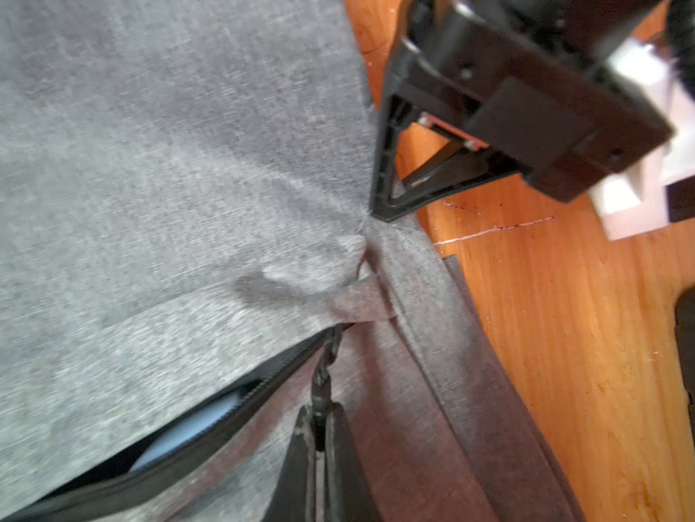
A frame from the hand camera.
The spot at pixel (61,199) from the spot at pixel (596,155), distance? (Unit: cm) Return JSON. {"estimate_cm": 21.7}
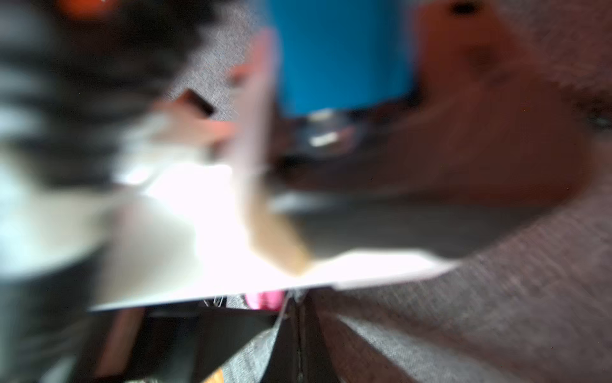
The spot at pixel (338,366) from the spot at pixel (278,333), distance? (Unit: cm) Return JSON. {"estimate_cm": 7.9}
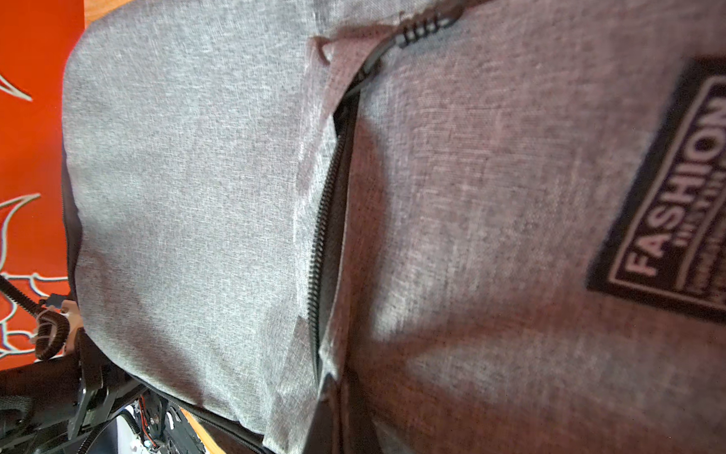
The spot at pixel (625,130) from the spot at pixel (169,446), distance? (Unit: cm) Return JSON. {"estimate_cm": 57.7}
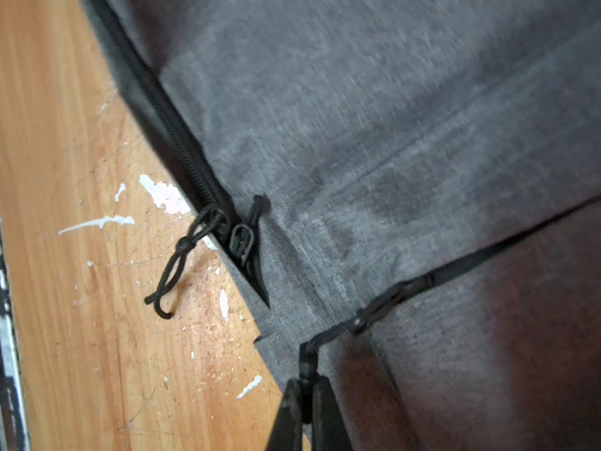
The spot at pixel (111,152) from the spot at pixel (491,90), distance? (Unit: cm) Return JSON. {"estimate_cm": 19.1}
